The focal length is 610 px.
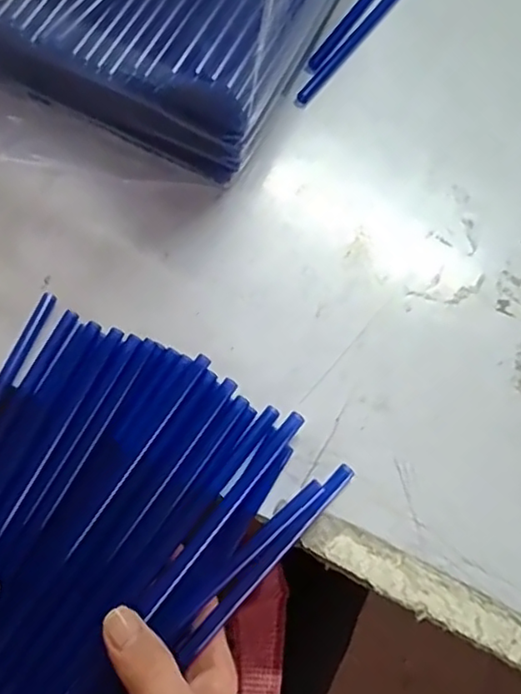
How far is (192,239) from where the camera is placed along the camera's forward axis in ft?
1.232

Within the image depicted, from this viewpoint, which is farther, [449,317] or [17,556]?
[449,317]

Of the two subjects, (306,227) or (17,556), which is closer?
(17,556)

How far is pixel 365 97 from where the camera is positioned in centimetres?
41.8

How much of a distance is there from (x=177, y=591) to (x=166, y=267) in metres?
0.179

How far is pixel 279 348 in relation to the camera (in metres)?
0.363

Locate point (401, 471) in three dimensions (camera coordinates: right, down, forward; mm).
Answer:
(77, 68, 351)

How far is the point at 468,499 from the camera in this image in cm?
35.4

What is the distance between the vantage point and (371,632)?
3.635ft

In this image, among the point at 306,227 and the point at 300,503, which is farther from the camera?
the point at 306,227

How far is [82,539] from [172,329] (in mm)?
124

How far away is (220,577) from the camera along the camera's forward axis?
311 mm

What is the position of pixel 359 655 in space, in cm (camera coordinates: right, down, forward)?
(16.5, 51.9, 109.6)

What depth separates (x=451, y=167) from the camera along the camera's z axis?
41.3 centimetres

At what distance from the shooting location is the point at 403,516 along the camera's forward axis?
1.127 ft

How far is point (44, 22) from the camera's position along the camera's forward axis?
32.4cm

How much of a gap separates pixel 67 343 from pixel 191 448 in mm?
91

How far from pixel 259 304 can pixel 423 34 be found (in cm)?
25.0

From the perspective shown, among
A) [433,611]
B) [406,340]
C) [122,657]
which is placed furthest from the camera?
[406,340]

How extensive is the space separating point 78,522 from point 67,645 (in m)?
0.054

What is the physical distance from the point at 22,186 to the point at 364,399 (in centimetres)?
24.4

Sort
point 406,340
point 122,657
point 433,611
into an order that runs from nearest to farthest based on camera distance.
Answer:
point 122,657, point 433,611, point 406,340

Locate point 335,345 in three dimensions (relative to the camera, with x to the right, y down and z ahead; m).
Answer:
(0.044, -0.002, 0.366)
